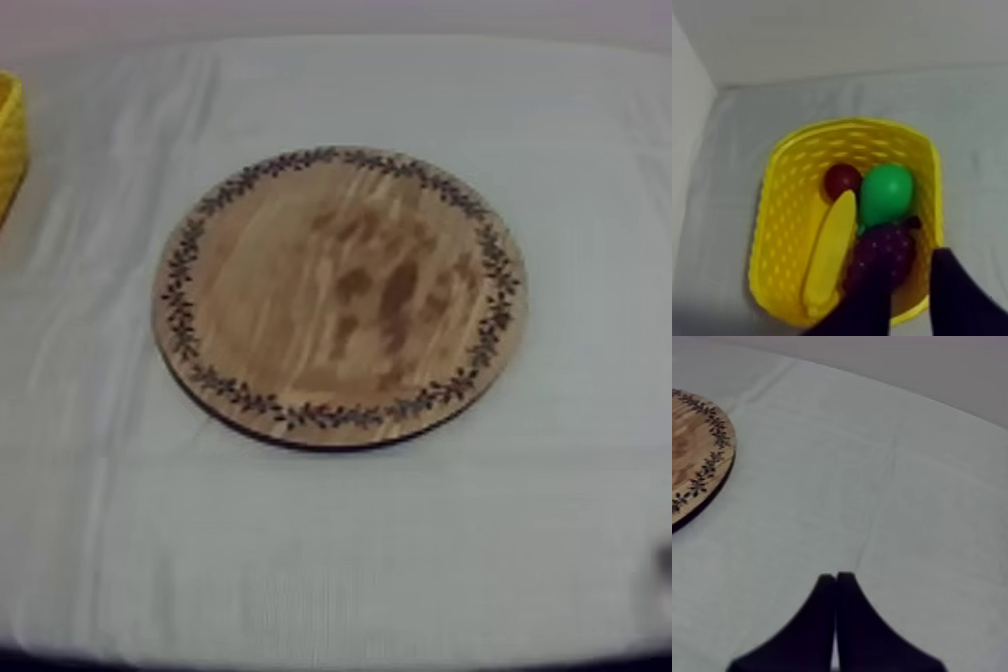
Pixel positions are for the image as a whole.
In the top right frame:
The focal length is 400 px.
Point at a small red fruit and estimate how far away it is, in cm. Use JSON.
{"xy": [841, 178], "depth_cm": 48.2}
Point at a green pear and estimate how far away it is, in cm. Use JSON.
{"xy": [886, 191], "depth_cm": 45.1}
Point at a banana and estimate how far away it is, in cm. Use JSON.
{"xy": [829, 255], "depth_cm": 43.9}
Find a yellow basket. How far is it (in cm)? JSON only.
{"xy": [784, 206], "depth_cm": 43.3}
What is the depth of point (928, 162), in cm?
43.5
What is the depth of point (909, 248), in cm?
42.0
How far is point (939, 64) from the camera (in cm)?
61.6
